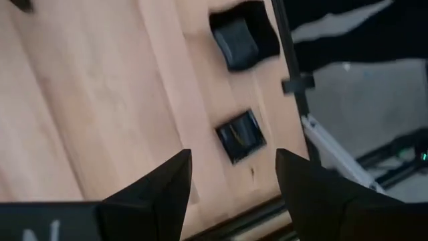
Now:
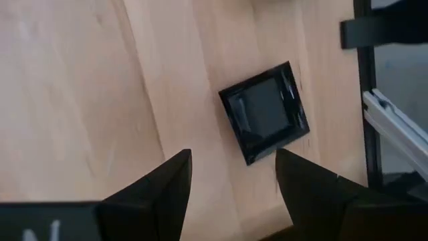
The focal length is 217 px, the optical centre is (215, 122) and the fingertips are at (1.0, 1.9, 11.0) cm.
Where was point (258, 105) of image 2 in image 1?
[237, 132]
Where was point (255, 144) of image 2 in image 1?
[237, 154]
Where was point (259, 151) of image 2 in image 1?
[239, 158]
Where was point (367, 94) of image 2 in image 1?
[303, 118]
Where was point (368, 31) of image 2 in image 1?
[298, 85]
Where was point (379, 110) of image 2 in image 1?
[309, 129]
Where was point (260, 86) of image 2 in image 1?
[238, 121]
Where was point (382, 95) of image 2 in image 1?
[312, 118]
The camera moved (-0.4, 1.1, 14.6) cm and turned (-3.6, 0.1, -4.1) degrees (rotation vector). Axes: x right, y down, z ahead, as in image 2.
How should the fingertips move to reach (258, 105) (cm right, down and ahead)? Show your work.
Match in image 1: (237, 132)
Lens distortion: small
Corrected for the turn = (237, 132) rotated by (3.6, -0.1, 4.1) degrees = (236, 120)
Parallax in x = 236 - 258 = -22 px
Pixels from centre = 236 - 215 = 21 px
Depth = (focal length * move right - pixels from centre * move ahead) / parallax = (217 * (-0.4) - 21 * 14.6) / (-22) = (-86.8 - 306.6) / (-22) = -393.4 / (-22) = 17.9 cm
Right of the camera = (x - centre x) * depth / focal length = (258 - 215) * 17.9 / 217 = 3.5 cm
Down from the camera = (y - centre y) * depth / focal length = (105 - 122) * 17.9 / 217 = -1.4 cm
Offset = (right, down, depth) - fingertips = (3.5, -1.4, 17.9) - (1.0, 1.9, 11.0) = (2.5, -3.3, 6.9) cm
Is that point where the fingertips would close? no
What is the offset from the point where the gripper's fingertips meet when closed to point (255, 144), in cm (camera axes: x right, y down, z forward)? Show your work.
Match in image 1: (237, 154)
Lens distortion: small
Corrected for the turn = (237, 154) rotated by (3.6, -0.1, 4.1) degrees = (235, 142)
Parallax in x = 235 - 255 = -20 px
Pixels from centre = 235 - 215 = 20 px
Depth = (focal length * move right - pixels from centre * move ahead) / parallax = (217 * (-0.4) - 20 * 14.6) / (-20) = (-86.8 - 292) / (-20) = -378.8 / (-20) = 18.9 cm
Right of the camera = (x - centre x) * depth / focal length = (255 - 215) * 18.9 / 217 = 3.5 cm
Down from the camera = (y - centre y) * depth / focal length = (144 - 122) * 18.9 / 217 = 1.9 cm
Offset = (right, down, depth) - fingertips = (3.5, 1.9, 18.9) - (1.0, 1.9, 11.0) = (2.5, 0.0, 7.9) cm
Is that point where the fingertips would close? no
